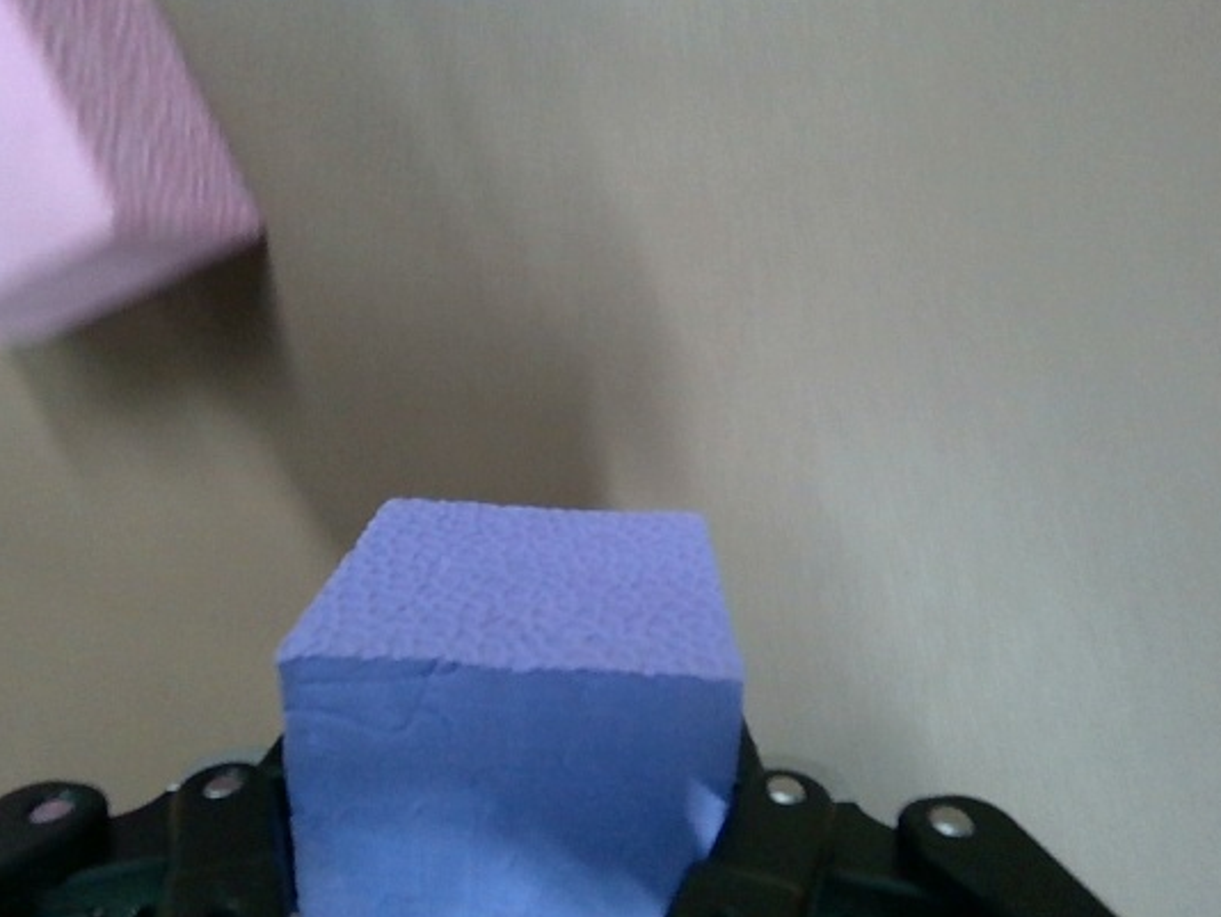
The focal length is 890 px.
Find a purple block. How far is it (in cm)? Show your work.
Pixel: (511, 678)
Endpoints: (286, 720), (739, 720)
Span in the image = 739 − 286 = 453 px
True span ≈ 5.9 cm
Distance = focal length × true span ÷ span in the image = 890 × 5.9 ÷ 453 = 11.6 cm
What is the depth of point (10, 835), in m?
0.102
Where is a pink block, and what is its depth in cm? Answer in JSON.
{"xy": [42, 172], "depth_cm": 15.2}
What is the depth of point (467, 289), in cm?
21.0
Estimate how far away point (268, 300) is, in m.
0.213
